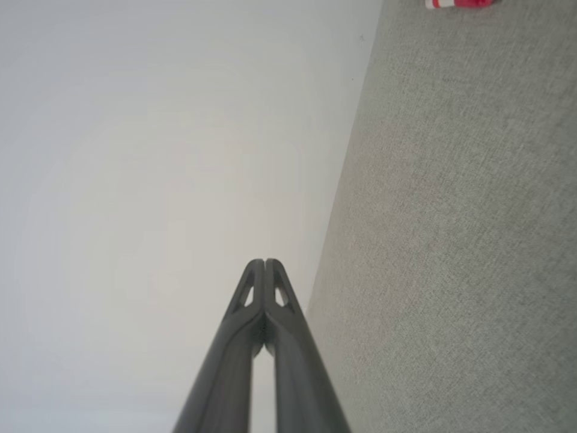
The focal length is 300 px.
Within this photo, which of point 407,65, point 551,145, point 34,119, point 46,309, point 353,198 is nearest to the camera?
point 551,145

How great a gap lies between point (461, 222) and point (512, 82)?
0.074 m

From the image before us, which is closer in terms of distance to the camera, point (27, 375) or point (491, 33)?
point (491, 33)

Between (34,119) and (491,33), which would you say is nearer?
(491,33)

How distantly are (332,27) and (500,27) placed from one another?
41.2 cm

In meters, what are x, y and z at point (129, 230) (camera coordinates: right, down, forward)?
(-0.304, 0.027, 0.543)

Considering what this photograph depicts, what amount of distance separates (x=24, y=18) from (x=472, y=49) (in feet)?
1.809

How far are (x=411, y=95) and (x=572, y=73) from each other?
0.389ft

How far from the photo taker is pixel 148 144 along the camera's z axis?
0.487m

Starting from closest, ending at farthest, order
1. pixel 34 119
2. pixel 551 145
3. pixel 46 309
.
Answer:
1. pixel 551 145
2. pixel 34 119
3. pixel 46 309

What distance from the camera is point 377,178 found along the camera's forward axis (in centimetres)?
27.6

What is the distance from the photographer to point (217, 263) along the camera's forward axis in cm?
61.4

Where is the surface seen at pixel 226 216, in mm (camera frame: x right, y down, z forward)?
(-121, 1, 576)

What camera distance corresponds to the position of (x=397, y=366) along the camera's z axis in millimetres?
229

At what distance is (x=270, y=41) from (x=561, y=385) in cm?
51.7

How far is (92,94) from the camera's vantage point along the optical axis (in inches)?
17.13

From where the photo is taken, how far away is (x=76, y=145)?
0.460 m

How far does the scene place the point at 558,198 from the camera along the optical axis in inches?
4.93

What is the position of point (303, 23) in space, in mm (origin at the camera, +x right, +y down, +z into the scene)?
(24, -311, 475)

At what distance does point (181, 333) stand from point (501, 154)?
0.694m

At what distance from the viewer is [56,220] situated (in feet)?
1.649

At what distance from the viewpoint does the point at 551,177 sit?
0.128 m
